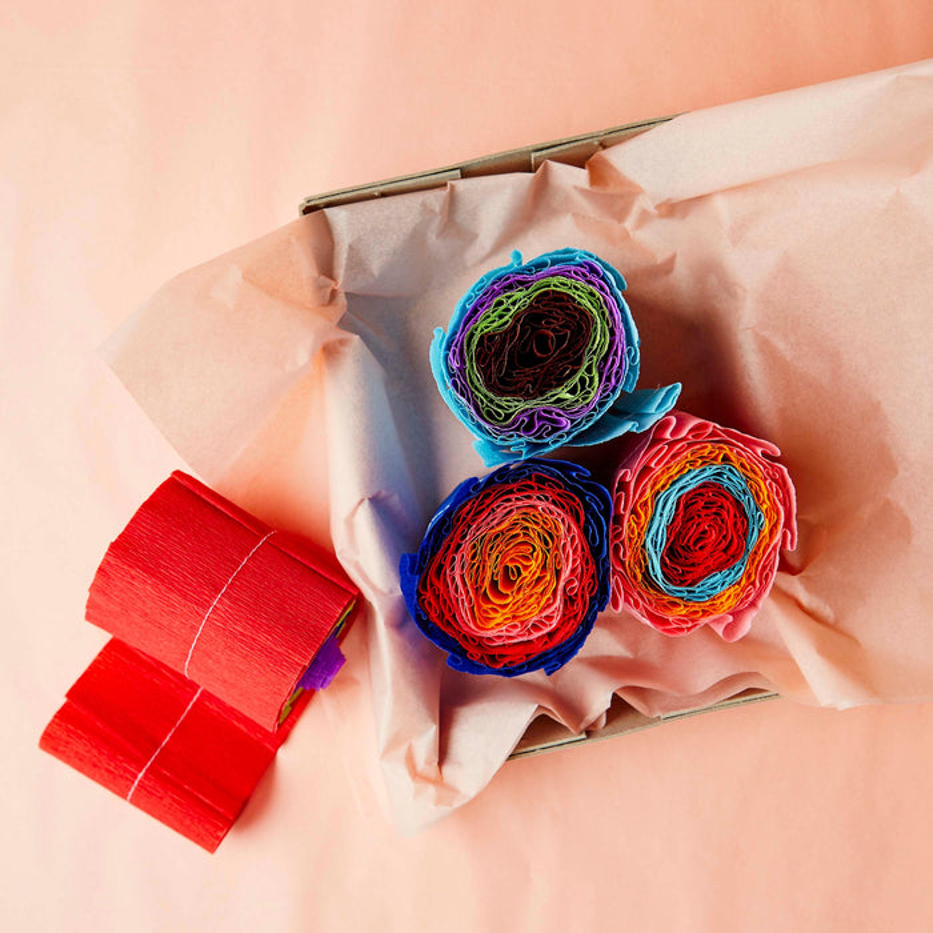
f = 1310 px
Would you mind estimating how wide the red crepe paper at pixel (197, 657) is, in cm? 8.1 cm
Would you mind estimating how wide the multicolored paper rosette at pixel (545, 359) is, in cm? 7.8 cm
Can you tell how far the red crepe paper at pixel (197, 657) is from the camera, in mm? 455 mm
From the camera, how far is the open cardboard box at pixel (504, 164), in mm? 448 mm
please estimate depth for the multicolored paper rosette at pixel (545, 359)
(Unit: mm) 416 mm
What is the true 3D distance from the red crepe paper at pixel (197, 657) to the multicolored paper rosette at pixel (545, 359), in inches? 6.3 in
